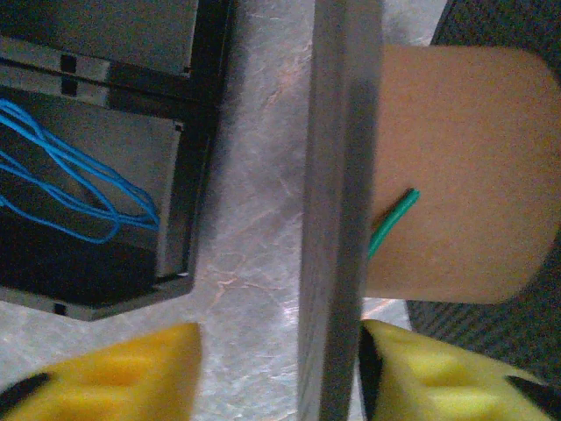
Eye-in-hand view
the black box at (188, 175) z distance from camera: 196mm
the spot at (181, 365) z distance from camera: 79mm
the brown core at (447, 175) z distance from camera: 114mm
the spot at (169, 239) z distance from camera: 204mm
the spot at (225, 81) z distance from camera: 217mm
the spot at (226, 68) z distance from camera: 214mm
